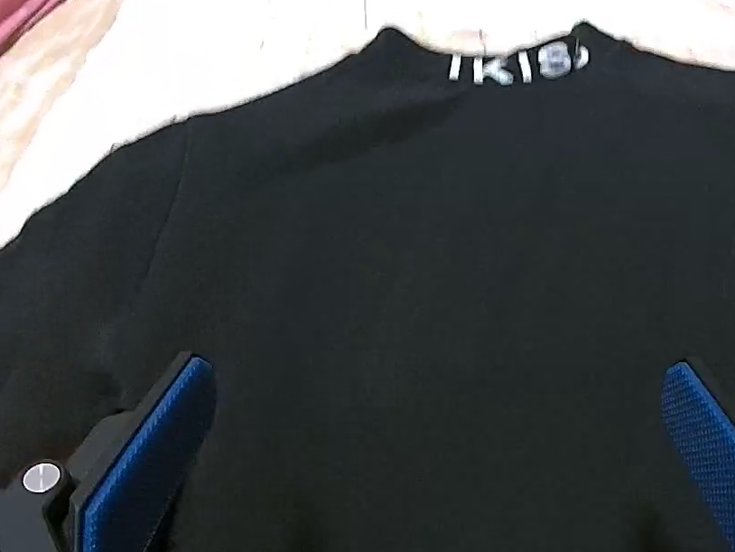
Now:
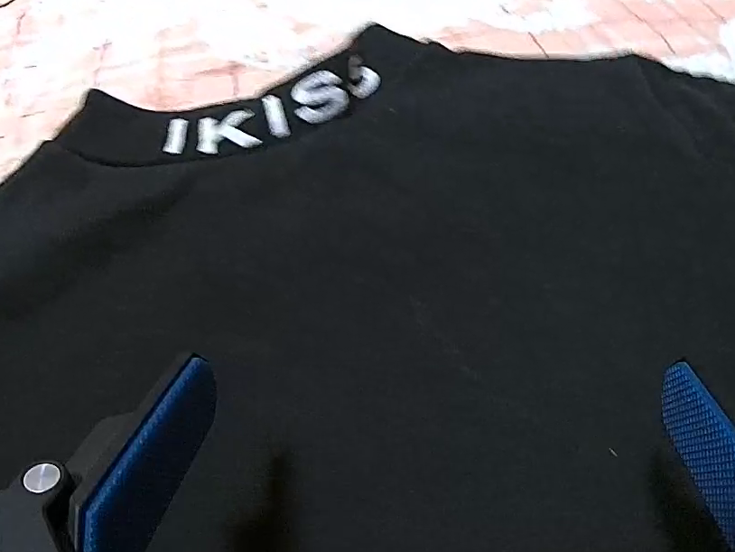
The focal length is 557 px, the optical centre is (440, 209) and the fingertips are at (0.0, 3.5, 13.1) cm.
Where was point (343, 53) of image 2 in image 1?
[568, 36]
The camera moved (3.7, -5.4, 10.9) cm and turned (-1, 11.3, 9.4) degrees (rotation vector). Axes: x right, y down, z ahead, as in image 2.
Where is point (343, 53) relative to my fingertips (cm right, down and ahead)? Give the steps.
Match in image 1: (568, 36)
Lens distortion: too large to triangulate
Depth: about 23.1 cm
Right of the camera: about -4.2 cm
Down from the camera: about -6.7 cm
Offset = (right, down, depth) - fingertips = (-4.2, -6.7, 23.1) - (0.0, 3.5, 13.1) = (-4.2, -10.2, 10.0) cm
Would the fingertips close on that exact spot? no
